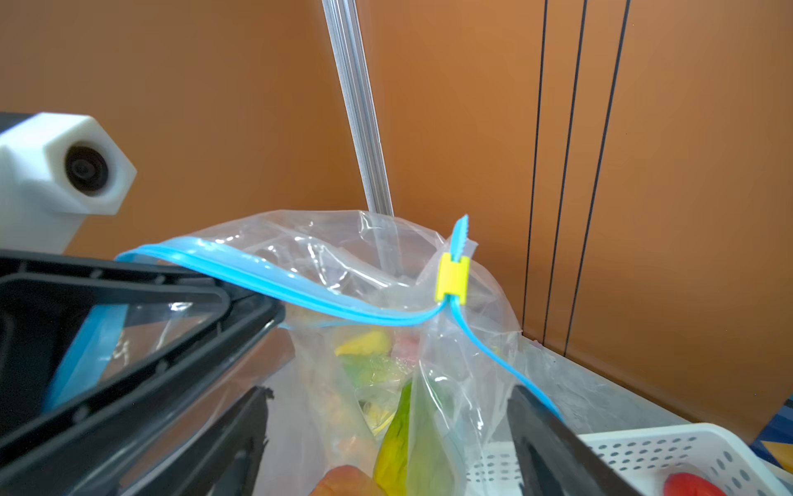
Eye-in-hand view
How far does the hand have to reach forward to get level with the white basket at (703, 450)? Approximately 10.9cm
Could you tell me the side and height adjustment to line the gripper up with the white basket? Right: 32.7cm; down: 22.1cm
